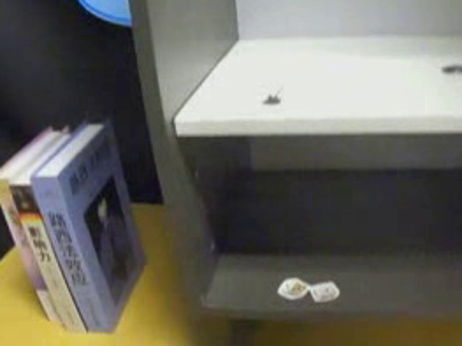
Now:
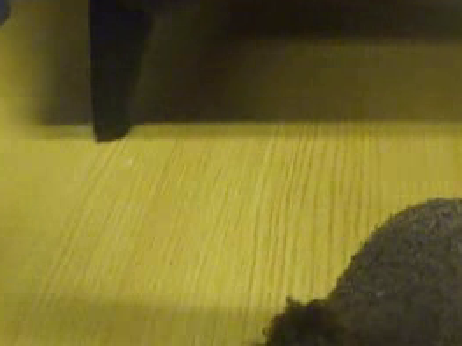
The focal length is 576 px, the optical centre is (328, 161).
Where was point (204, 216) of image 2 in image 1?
out of view
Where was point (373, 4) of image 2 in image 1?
hidden
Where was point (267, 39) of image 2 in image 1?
hidden
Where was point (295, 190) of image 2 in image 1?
out of view
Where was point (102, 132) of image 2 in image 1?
out of view
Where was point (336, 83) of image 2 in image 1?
[364, 337]
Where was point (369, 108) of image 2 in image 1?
out of view
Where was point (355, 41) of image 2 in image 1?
hidden
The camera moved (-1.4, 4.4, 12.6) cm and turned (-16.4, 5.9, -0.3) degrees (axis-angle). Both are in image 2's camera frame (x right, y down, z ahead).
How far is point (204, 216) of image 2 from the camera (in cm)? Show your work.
In image 1: out of view, so can't triangulate
Depth ≈ 12.1 cm
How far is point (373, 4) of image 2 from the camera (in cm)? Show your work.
In image 1: hidden, so can't triangulate
Depth ≈ 19.8 cm
